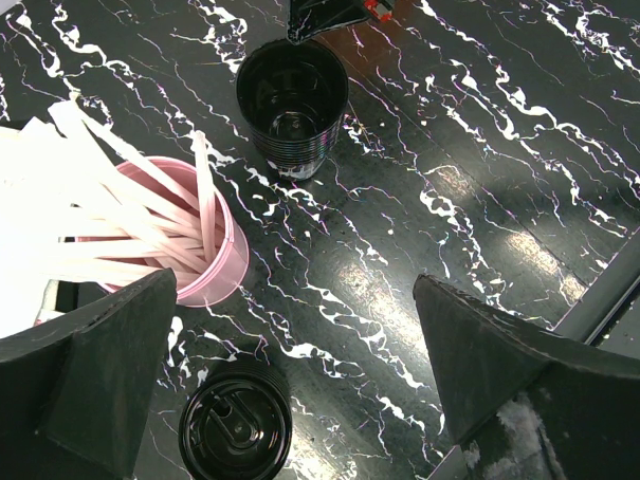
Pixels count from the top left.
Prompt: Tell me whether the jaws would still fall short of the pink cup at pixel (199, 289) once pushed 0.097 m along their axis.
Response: nope

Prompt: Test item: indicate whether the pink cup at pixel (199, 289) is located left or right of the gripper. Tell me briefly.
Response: Left, no doubt.

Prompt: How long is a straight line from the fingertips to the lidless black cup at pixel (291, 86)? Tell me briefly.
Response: The gap is 0.274 m.

